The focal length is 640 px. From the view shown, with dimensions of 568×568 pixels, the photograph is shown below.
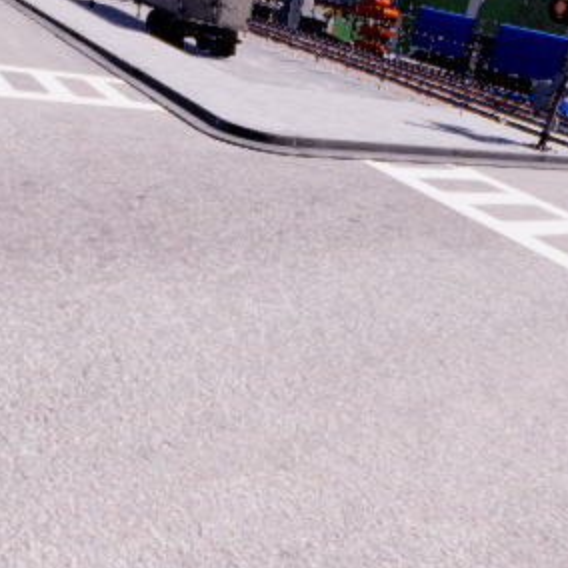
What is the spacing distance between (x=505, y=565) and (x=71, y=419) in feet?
8.99

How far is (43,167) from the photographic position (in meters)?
8.41

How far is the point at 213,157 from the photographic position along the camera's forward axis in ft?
34.2

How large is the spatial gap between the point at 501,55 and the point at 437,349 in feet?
89.7

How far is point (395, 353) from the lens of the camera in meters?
5.58

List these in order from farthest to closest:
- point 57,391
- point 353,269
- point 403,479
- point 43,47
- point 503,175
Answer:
point 43,47 → point 503,175 → point 353,269 → point 57,391 → point 403,479

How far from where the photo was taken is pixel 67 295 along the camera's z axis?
5.53 metres

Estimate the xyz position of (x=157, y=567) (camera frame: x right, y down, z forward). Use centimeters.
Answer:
(-61, 139, 322)

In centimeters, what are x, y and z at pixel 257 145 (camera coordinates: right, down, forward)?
(-43, -247, 1146)

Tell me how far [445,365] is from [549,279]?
132 inches

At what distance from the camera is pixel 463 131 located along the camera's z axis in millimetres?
16646

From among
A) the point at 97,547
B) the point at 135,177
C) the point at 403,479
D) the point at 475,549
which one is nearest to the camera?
the point at 97,547

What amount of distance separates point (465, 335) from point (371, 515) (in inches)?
112

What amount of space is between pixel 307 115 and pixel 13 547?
39.8 ft

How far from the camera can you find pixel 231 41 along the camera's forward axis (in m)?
23.3

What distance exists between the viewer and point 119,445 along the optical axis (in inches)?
156

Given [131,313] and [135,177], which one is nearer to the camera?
[131,313]

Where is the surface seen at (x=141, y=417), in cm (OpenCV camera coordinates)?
(-90, 86, 424)

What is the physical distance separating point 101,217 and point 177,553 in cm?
468

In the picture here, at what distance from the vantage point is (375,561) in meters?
3.44

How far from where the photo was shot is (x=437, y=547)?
3.60 m

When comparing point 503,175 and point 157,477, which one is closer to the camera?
point 157,477
